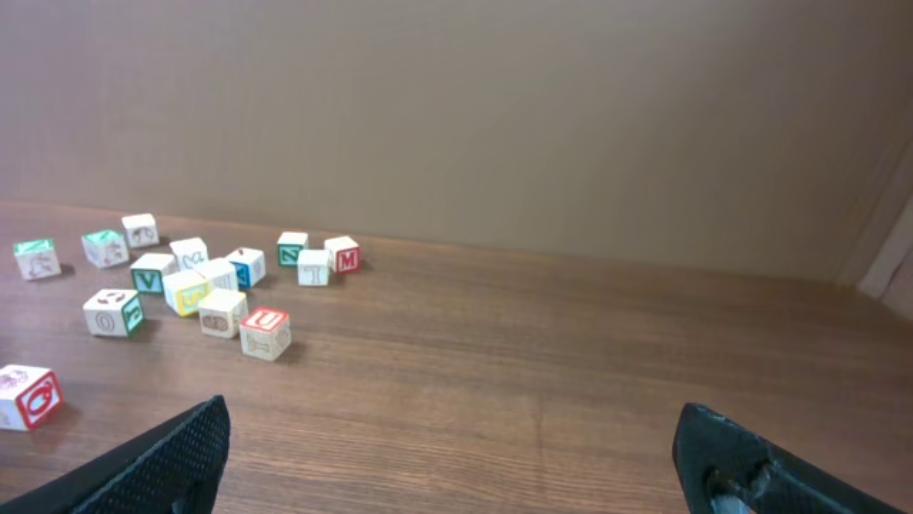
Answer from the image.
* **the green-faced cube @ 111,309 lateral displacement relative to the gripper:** 287 mm to the left
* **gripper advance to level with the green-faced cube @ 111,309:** 257 mm
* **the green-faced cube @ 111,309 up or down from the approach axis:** down
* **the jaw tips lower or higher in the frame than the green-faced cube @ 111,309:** lower
